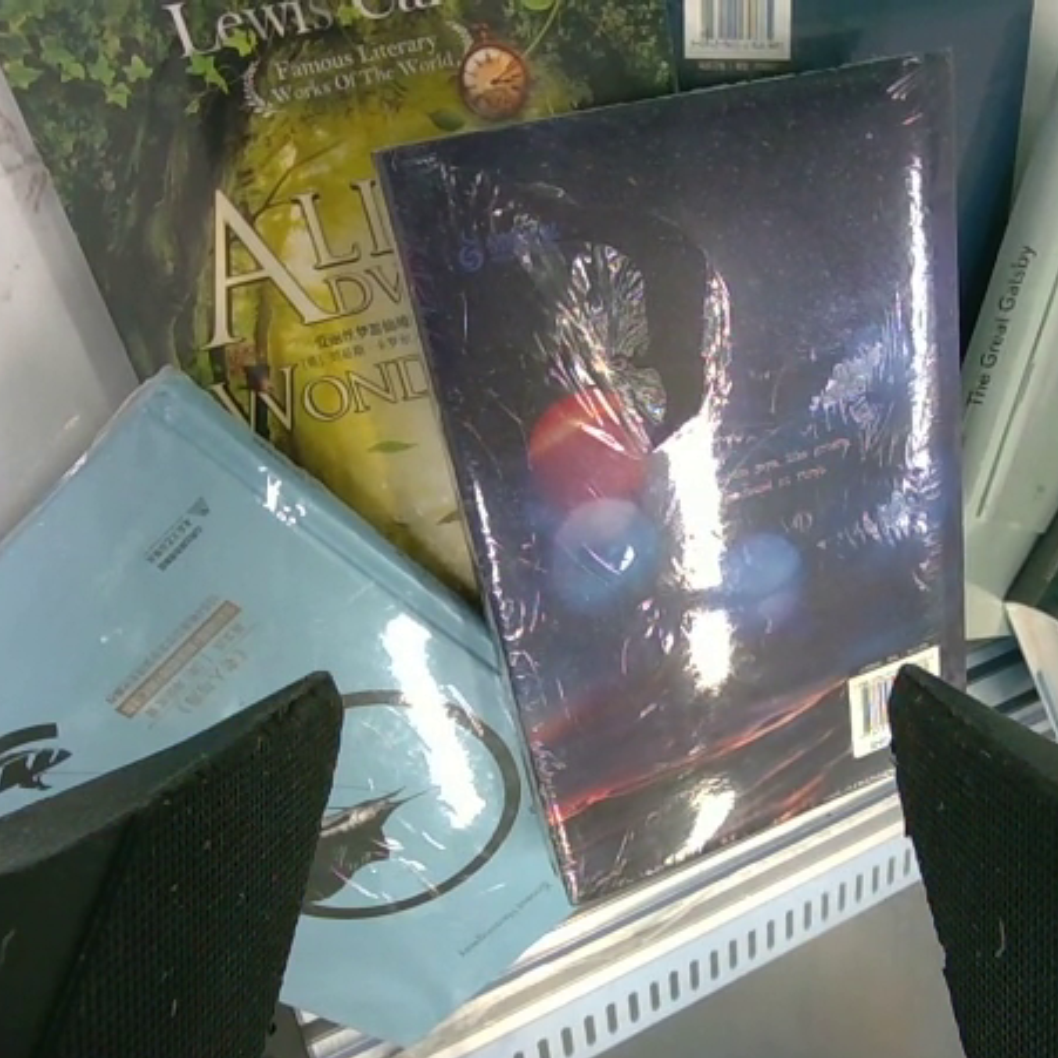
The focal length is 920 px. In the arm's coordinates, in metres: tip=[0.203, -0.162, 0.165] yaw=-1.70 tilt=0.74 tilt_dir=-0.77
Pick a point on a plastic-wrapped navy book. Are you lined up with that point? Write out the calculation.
Plastic-wrapped navy book: pixel (700, 470)
Where the gripper would land if it went straight down: (393, 512)
Offset right in the picture ≈ 0.070 m
Offset up in the picture ≈ 0.012 m
Picture right, in the arm's axes = (cos(yaw), sin(yaw)) = (cos(-1.70), sin(-1.70)) = (-0.129, -0.992)
Picture up, in the arm's axes = (-sin(yaw), cos(yaw)) = (0.992, -0.129)
Move = offset right × picture right + offset up × picture up = 0.070 × (-0.129, -0.992) + 0.012 × (0.992, -0.129) = (0.003, -0.071) m
Target = tip + move = (0.203, -0.162) + (0.003, -0.071) = (0.206, -0.233) m
Length of the move = √(0.003² + (-0.071)²) = 0.071 m
Lined up (within 0.02 m)? 0.071 ≥ 0.02, so no
